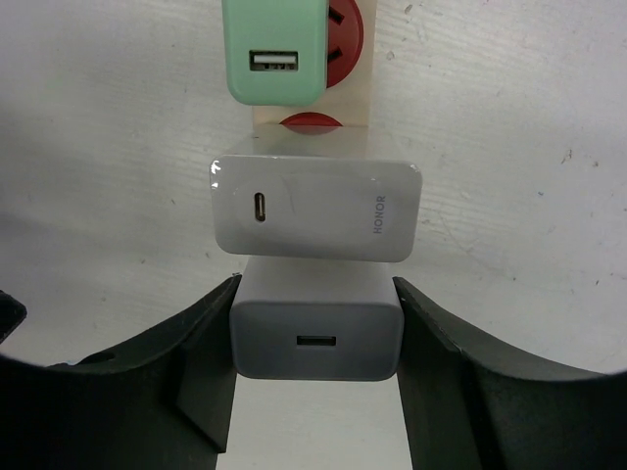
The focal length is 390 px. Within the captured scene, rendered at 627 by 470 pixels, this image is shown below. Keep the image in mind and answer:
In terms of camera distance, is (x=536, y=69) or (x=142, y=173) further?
(x=142, y=173)

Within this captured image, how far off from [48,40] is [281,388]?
218 millimetres

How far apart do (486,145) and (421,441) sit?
0.137m

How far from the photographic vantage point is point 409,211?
103 mm

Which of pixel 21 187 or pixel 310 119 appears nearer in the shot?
pixel 310 119

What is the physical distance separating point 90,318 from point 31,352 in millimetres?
50

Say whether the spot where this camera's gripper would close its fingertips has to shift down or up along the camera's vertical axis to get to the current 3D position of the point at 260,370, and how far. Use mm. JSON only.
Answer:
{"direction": "down", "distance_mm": 24}

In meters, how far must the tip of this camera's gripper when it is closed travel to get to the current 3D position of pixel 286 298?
0.034

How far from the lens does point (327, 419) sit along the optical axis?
0.256 meters

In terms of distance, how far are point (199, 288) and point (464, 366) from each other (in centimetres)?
17.3

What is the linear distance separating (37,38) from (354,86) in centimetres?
13.7

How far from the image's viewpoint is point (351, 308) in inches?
4.54

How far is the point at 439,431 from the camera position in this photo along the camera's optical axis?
8.4cm

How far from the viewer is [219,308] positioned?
0.362ft

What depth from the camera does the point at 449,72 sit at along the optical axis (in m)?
0.168

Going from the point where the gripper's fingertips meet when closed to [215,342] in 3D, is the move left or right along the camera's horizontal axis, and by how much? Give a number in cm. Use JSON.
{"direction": "left", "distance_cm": 2.8}

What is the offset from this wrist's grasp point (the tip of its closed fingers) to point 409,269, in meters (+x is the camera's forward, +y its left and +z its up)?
(0.060, -0.049, 0.002)

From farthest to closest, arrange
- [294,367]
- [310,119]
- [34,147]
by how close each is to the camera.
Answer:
[34,147]
[310,119]
[294,367]

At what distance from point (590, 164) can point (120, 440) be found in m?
0.215

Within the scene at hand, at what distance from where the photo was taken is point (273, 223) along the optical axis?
10.5 centimetres

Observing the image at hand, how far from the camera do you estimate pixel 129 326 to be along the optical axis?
0.225m

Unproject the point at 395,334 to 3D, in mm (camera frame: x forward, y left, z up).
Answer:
(118, -23, -29)

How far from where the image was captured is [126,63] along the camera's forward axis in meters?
0.167

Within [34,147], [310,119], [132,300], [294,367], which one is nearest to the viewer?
[294,367]

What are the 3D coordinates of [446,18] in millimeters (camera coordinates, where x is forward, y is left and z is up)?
(159, -52, 93)

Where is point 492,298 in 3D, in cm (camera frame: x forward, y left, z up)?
(21.6, -9.6, -3.2)

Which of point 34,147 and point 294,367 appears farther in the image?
point 34,147
